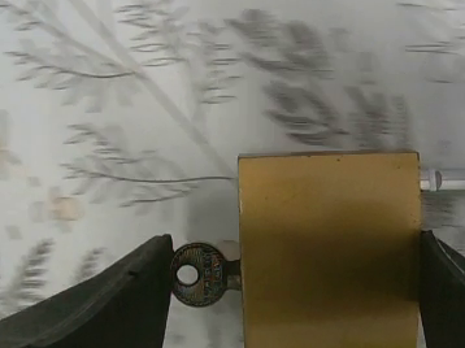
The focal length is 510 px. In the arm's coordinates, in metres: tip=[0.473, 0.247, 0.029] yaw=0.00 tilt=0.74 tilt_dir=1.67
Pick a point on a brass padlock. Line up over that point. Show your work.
Brass padlock: pixel (325, 270)
Going straight down, the gripper lands at: (297, 247)
Error right in the image ≈ 0.009 m
Error up in the image ≈ -0.004 m
Image right, in the arm's axes = (cos(yaw), sin(yaw)) = (cos(0.00), sin(0.00)) = (1.000, 0.000)
Image up, in the arm's axes = (-sin(yaw), cos(yaw)) = (0.000, 1.000)
Move = error right × image right + error up × image up = 0.009 × (1.000, 0.000) + (-0.004) × (0.000, 1.000) = (0.009, -0.004) m
Target = tip + move = (0.473, 0.247) + (0.009, -0.004) = (0.482, 0.243) m
Length of the move = √(0.009² + (-0.004)²) = 0.010 m
Lined up before moving (within 0.02 m)? 0.010 < 0.02, so yes
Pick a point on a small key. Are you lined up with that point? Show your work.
Small key: pixel (218, 274)
Going straight down, the gripper lands at: (297, 247)
Error right in the image ≈ -0.022 m
Error up in the image ≈ -0.006 m
Image right, in the arm's axes = (cos(yaw), sin(yaw)) = (cos(0.00), sin(0.00)) = (1.000, 0.000)
Image up, in the arm's axes = (-sin(yaw), cos(yaw)) = (0.000, 1.000)
Move = error right × image right + error up × image up = -0.022 × (1.000, 0.000) + (-0.006) × (0.000, 1.000) = (-0.022, -0.006) m
Target = tip + move = (0.473, 0.247) + (-0.022, -0.006) = (0.451, 0.241) m
Length of the move = √((-0.022)² + (-0.006)²) = 0.023 m
Lined up (within 0.02 m)? 0.023 ≥ 0.02, so no
